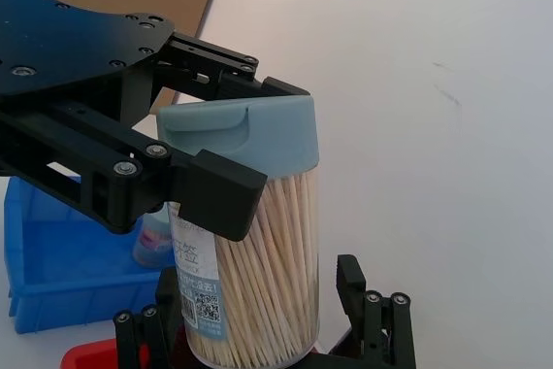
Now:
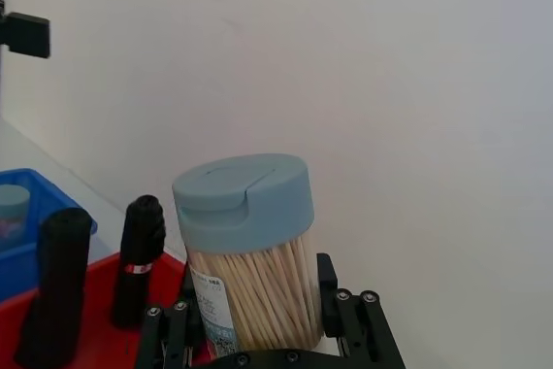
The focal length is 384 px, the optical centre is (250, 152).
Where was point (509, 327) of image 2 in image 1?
out of view
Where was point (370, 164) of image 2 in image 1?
out of view
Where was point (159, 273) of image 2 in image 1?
hidden
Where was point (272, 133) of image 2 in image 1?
[466, 235]
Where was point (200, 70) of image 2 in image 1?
[391, 133]
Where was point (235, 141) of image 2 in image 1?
[412, 226]
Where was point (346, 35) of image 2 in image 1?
out of view
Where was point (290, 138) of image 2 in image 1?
[492, 250]
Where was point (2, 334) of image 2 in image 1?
hidden
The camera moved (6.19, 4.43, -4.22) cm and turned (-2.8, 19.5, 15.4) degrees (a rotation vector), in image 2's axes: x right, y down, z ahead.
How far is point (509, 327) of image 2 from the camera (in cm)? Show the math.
Match in image 1: out of view, so can't triangulate
Depth by eye ≈ 35.7 cm
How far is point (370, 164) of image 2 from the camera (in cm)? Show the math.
Match in image 1: out of view, so can't triangulate
Depth by eye ≈ 41.0 cm
